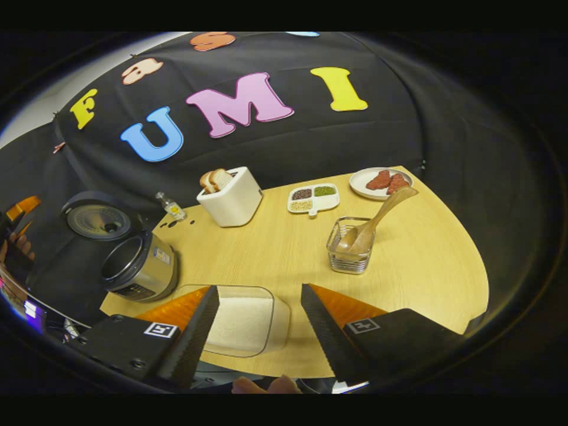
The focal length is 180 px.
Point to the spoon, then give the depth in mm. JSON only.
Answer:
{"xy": [379, 216], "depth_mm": 235}

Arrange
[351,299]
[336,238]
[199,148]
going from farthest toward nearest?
[199,148] > [336,238] > [351,299]

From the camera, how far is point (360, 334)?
60 mm

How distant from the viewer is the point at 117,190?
2.202ft

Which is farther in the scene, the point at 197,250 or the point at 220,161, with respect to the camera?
the point at 220,161

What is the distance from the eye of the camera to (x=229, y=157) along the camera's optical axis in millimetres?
725

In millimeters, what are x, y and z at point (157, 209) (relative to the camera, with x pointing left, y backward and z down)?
(742, -864, -43)

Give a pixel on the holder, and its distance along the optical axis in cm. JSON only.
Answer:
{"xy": [349, 265], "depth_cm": 29.2}

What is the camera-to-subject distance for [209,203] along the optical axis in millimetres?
506

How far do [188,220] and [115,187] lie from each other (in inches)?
22.77

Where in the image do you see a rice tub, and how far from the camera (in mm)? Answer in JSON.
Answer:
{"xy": [247, 322], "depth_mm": 267}

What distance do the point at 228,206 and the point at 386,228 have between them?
44.2cm

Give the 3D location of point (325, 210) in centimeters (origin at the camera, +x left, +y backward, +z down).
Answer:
(-12.1, -50.7, -0.8)

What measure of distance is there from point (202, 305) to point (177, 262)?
0.51m

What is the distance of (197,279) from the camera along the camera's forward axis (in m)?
0.42

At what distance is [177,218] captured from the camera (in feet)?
2.38

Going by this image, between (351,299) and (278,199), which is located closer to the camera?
(351,299)

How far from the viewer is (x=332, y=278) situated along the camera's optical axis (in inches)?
12.79

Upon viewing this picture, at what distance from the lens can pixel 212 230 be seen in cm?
59.8

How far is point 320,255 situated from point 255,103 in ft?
2.08
